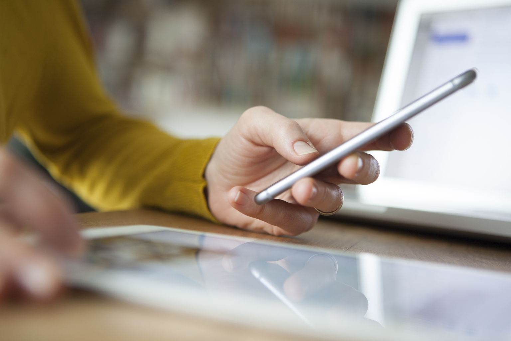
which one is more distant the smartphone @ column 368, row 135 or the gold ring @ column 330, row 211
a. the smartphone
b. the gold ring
b
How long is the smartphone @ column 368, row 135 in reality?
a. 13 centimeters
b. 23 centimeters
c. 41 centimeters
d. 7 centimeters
a
